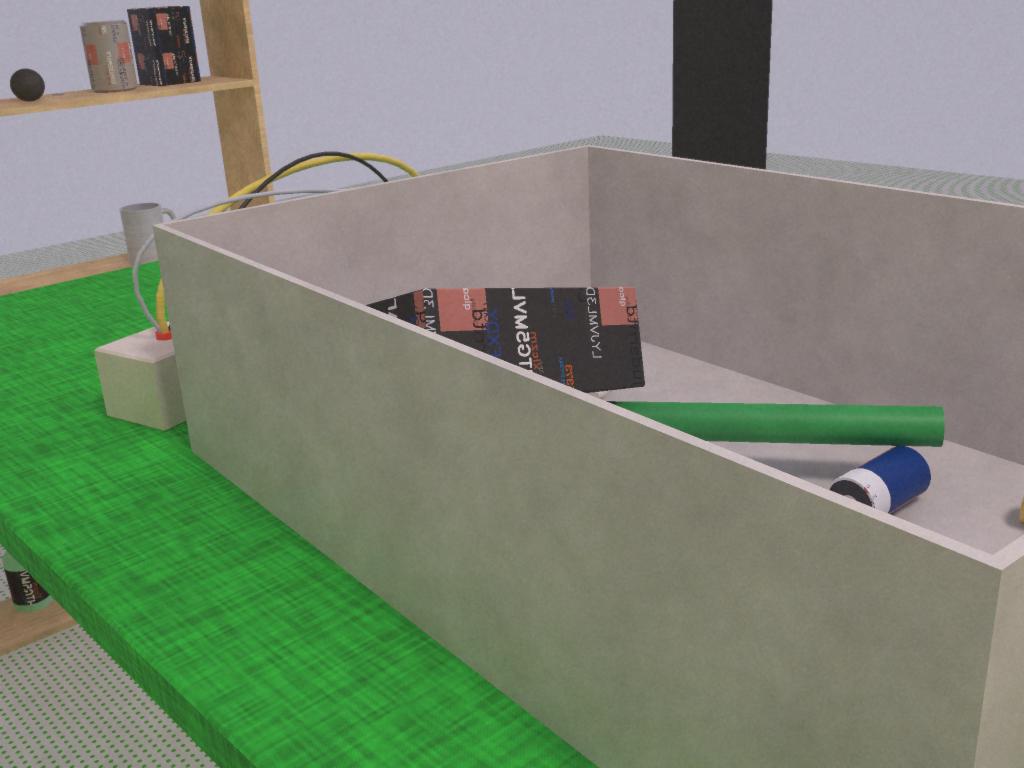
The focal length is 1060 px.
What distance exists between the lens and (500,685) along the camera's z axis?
1.656ft

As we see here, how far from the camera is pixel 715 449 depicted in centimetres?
35.1

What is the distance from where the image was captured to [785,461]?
712 mm

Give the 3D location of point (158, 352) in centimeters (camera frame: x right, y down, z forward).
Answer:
(-27.1, -2.4, 81.1)

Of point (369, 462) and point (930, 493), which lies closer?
point (369, 462)

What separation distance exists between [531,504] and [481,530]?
0.047 m

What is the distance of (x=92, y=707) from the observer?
1.658m

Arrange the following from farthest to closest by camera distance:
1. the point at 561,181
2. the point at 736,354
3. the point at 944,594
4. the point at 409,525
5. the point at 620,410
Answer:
the point at 561,181 → the point at 736,354 → the point at 409,525 → the point at 620,410 → the point at 944,594

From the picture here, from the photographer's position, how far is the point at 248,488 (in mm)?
707

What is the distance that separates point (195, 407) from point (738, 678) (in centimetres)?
49.4

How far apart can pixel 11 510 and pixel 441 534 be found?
1.176 feet

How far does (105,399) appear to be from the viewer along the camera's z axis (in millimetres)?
843

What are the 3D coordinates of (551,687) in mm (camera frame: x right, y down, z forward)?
(18, 135, 468)

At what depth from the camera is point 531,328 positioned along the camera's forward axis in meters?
0.638

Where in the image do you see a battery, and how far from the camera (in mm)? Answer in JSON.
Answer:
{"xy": [886, 479], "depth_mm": 619}

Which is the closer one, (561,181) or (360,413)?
(360,413)

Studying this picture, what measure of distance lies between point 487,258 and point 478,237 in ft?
0.070

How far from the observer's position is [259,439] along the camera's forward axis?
66.8 cm
